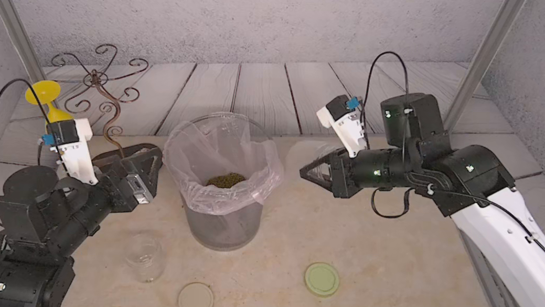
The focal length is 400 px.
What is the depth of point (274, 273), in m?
0.947
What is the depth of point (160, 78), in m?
1.120
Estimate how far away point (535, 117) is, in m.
0.892
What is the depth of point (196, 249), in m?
0.987
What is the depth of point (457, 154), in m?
0.476
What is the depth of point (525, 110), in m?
0.925
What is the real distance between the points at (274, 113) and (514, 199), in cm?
81.0
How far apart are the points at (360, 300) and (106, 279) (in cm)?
59.4
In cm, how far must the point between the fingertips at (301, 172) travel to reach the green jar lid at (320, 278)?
37.0
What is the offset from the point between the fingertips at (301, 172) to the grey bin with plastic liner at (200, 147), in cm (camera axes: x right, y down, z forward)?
-19.2, -5.4, 26.4
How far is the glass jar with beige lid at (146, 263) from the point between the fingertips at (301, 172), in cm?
41.5
